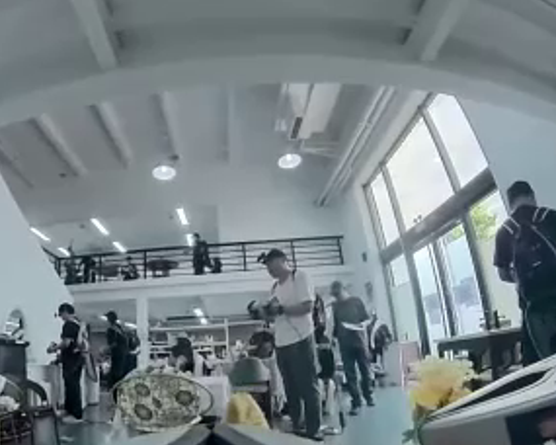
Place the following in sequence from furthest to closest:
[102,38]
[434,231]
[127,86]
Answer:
1. [434,231]
2. [127,86]
3. [102,38]

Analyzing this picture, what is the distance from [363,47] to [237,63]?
783mm

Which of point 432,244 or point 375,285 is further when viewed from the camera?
point 375,285

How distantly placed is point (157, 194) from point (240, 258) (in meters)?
2.402

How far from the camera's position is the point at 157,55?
1500 millimetres

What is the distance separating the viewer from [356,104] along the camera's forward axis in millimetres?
5594

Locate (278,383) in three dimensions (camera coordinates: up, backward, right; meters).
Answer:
(-1.786, -3.005, 0.064)

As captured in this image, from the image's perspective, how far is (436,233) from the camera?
4.900 m

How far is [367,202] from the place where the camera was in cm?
662.6

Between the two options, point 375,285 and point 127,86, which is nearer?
point 127,86

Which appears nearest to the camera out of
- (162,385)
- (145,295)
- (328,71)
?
(162,385)

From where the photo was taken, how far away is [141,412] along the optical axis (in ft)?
3.425

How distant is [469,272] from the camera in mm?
4188

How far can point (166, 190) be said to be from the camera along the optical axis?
6.395 meters

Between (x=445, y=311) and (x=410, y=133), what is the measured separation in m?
3.134

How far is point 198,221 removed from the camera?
254.69 inches

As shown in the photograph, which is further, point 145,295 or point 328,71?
point 145,295

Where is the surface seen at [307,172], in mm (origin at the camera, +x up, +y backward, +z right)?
(1176, -7207, 697)

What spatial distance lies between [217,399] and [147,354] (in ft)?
15.363

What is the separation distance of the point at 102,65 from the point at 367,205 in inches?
234.03

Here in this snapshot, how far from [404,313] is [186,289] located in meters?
4.329

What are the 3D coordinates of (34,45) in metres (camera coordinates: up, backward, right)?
(1.123, -1.264, -1.306)

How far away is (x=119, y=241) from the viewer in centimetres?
599.7
